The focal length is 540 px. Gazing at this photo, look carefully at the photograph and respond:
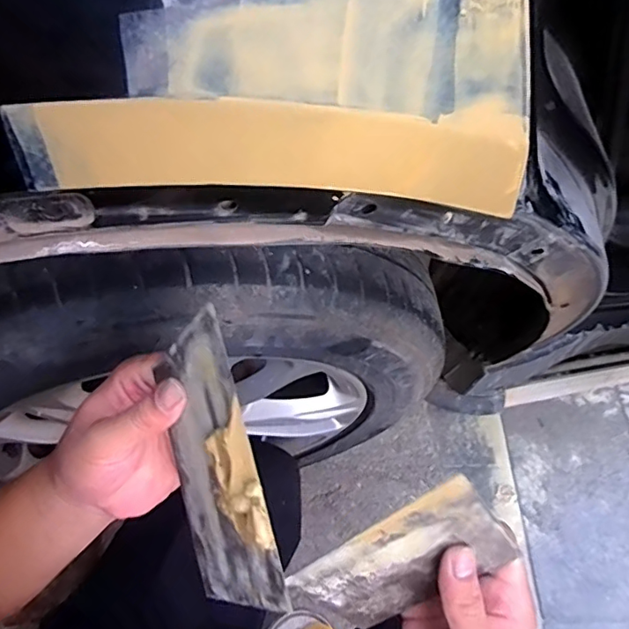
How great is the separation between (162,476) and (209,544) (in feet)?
0.223

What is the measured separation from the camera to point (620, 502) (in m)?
1.129

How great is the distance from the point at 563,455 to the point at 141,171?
46.31 inches

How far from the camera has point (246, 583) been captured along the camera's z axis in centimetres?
27.7

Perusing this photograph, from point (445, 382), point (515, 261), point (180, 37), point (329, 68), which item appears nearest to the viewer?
point (180, 37)

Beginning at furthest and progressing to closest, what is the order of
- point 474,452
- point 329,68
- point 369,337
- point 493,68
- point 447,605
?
1. point 474,452
2. point 369,337
3. point 447,605
4. point 493,68
5. point 329,68

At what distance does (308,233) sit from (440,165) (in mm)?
80

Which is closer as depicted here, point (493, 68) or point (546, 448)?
point (493, 68)

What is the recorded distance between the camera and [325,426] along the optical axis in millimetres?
733

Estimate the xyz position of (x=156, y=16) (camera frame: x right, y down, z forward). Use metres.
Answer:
(-0.055, -0.104, 0.190)

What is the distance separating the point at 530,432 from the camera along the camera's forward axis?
3.896 feet

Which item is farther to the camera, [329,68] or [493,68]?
[493,68]

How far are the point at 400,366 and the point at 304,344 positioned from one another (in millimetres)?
140

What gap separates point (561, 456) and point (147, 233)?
1.138 meters

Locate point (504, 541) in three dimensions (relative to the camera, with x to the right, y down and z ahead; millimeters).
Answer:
(107, 128, 307)

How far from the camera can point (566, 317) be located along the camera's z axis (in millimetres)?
583

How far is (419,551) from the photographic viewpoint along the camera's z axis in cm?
31.9

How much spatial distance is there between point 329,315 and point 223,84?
0.272m

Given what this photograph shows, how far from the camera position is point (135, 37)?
0.629 ft

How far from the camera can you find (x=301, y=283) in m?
0.436

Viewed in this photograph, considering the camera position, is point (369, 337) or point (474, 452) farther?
point (474, 452)

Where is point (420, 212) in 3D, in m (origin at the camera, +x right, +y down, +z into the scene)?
(0.062, -0.060, 0.321)

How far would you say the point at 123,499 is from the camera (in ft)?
1.116
